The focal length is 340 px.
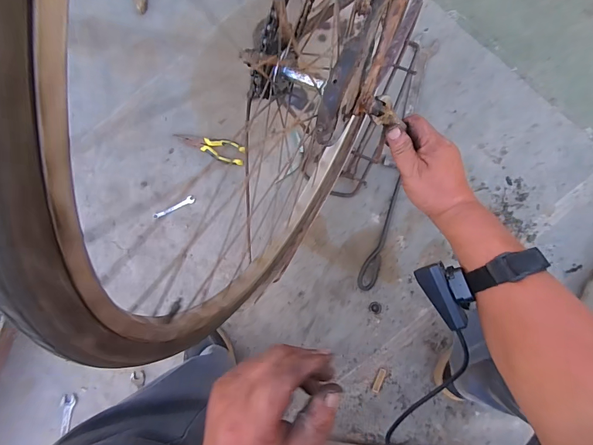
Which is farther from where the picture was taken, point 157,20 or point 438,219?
point 157,20

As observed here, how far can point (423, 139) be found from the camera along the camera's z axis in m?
0.384

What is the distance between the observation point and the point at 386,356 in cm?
70.1

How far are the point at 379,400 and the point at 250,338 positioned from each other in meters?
0.297

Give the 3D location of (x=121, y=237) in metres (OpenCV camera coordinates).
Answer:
(-0.430, 0.037, 0.841)

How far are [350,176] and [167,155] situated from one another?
448mm

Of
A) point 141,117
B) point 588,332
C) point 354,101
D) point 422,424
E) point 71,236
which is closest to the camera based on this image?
point 71,236

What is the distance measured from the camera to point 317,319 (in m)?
0.752

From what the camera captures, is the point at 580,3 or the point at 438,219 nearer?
the point at 438,219

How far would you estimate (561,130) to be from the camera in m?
0.734

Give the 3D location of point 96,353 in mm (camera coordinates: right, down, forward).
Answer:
(-129, 85, 222)

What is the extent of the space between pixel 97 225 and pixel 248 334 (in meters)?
0.451

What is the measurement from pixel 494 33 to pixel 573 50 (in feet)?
0.530

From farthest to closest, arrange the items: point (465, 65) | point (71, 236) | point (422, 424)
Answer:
point (465, 65) > point (422, 424) > point (71, 236)

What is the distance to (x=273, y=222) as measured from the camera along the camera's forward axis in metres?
0.795

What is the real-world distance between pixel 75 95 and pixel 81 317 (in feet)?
2.857

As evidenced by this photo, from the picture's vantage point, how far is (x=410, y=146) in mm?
379

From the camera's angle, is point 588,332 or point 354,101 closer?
point 588,332

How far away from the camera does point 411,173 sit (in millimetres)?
377

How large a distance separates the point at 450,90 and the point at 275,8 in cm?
56.9

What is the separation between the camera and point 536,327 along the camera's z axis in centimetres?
28.2

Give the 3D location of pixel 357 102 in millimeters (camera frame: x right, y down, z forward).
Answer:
(62, -123, 351)

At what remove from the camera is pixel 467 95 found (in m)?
0.757
